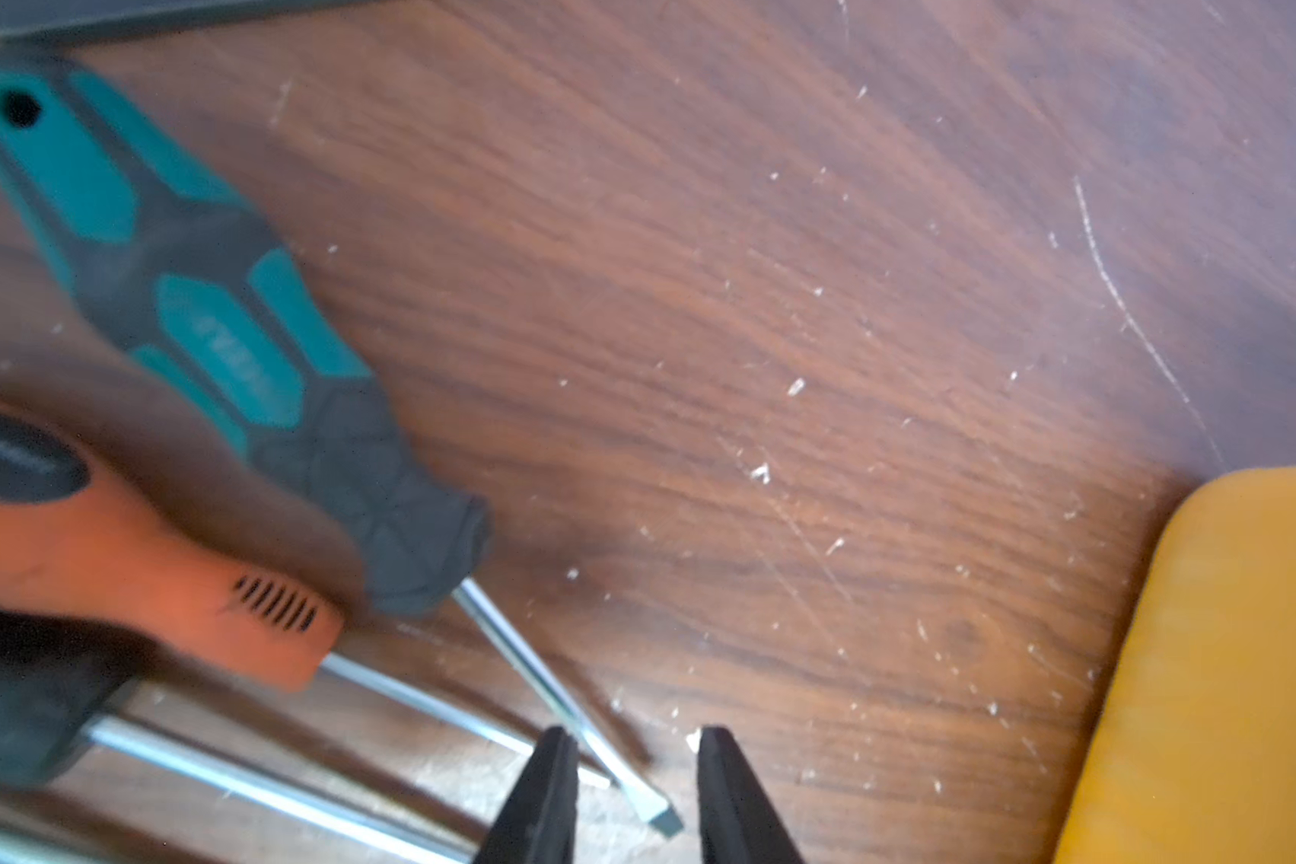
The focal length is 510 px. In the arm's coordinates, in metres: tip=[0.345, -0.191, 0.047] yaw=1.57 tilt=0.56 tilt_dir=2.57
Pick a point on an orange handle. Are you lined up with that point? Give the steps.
Orange handle: at (28, 526)
Going straight down, the gripper lands at: (592, 669)
Gap right in the picture ≈ -0.090 m
Gap up in the picture ≈ 0.040 m
Picture right, in the arm's axes = (cos(yaw), sin(yaw)) = (cos(1.57), sin(1.57)) = (0.001, 1.000)
Picture up, in the arm's axes = (-sin(yaw), cos(yaw)) = (-1.000, 0.001)
Move = gap right × picture right + gap up × picture up = -0.090 × (0.001, 1.000) + 0.040 × (-1.000, 0.001) = (-0.040, -0.090) m
Target = tip + move = (0.345, -0.191) + (-0.040, -0.090) = (0.305, -0.281) m
Distance to move = √((-0.040)² + (-0.090)²) = 0.098 m
Lined up (within 0.02 m)? 0.098 ≥ 0.02, so no
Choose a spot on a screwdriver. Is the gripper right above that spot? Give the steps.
Screwdriver: at (170, 263)
Going straight down, the gripper lands at: (592, 669)
Gap right in the picture ≈ -0.069 m
Gap up in the picture ≈ 0.076 m
Picture right, in the arm's axes = (cos(yaw), sin(yaw)) = (cos(1.57), sin(1.57)) = (0.001, 1.000)
Picture up, in the arm's axes = (-sin(yaw), cos(yaw)) = (-1.000, 0.001)
Move = gap right × picture right + gap up × picture up = -0.069 × (0.001, 1.000) + 0.076 × (-1.000, 0.001) = (-0.076, -0.069) m
Target = tip + move = (0.345, -0.191) + (-0.076, -0.069) = (0.269, -0.260) m
Distance to move = √((-0.076)² + (-0.069)²) = 0.103 m
Lined up (within 0.02 m)? 0.103 ≥ 0.02, so no
